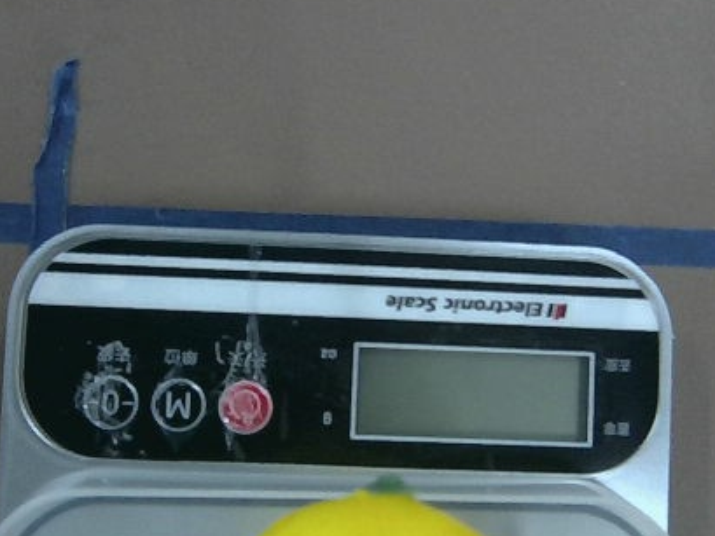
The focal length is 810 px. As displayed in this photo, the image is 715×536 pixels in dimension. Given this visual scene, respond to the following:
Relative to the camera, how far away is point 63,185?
202 mm

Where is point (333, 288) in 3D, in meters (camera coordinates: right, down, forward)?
(-0.006, 0.005, 0.184)

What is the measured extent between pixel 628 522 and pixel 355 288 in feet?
0.260

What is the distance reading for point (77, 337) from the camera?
0.179 meters

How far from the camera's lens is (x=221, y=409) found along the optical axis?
179 millimetres

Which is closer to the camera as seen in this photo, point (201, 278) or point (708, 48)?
point (201, 278)

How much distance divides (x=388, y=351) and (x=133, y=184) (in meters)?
0.077

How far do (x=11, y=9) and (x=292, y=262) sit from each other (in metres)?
0.097

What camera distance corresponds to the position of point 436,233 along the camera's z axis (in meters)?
0.208

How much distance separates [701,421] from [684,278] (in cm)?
3.7

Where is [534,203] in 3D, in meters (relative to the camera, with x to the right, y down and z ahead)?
(0.045, -0.016, 0.210)

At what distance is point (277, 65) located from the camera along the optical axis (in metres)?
0.208

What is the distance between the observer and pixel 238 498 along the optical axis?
173mm

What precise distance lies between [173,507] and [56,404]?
0.115ft

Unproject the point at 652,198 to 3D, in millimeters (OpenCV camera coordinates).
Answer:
(76, -18, 212)

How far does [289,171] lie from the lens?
0.677ft

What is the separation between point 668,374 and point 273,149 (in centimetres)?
11.0

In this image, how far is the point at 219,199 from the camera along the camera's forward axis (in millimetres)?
204

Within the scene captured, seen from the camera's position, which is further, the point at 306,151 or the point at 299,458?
the point at 306,151

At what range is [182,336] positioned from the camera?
18.1 cm

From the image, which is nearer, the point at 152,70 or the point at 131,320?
the point at 131,320
